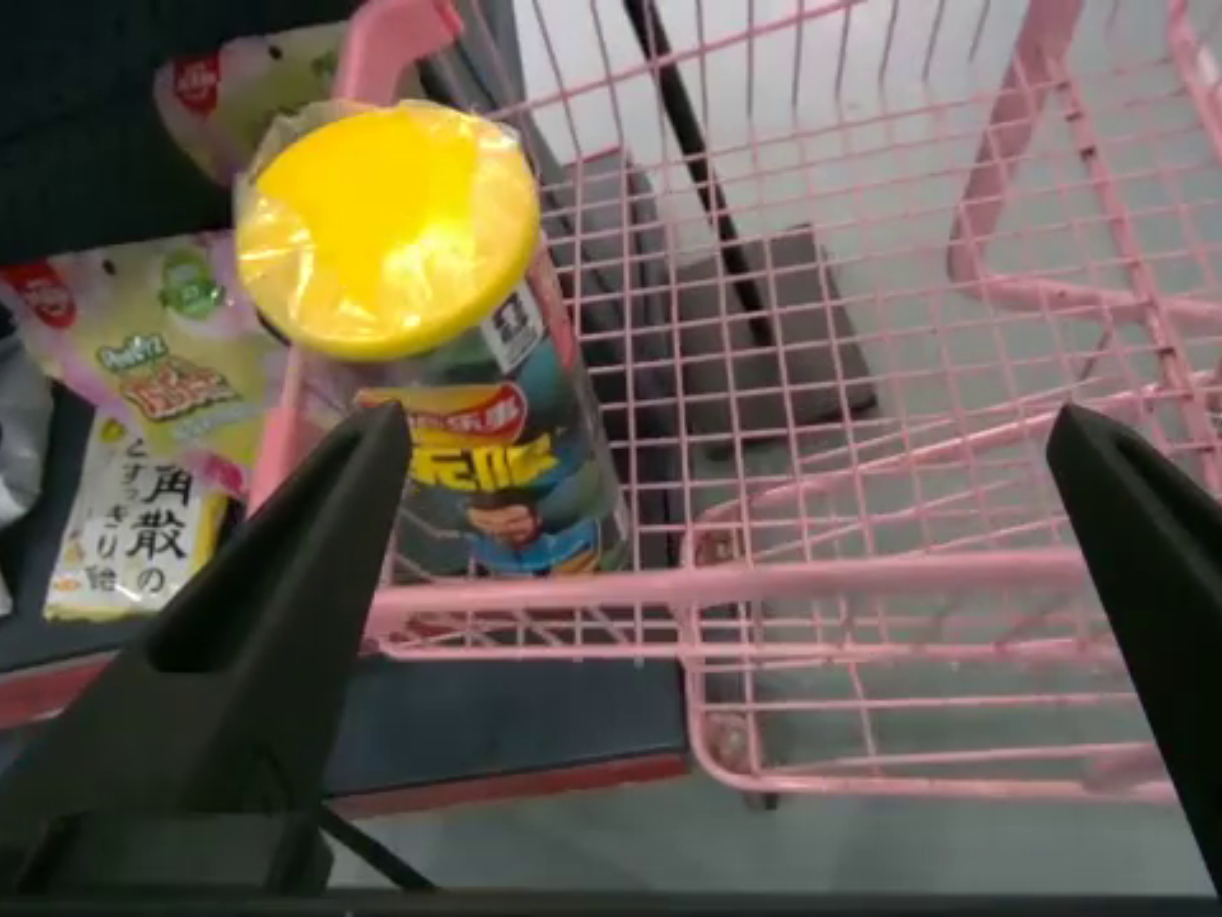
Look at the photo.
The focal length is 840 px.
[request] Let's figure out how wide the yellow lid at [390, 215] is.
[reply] 7.0 cm
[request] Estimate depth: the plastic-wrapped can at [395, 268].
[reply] 18.7 cm
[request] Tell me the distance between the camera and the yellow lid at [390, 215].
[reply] 19.2 cm
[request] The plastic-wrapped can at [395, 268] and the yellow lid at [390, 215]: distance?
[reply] 1.5 cm
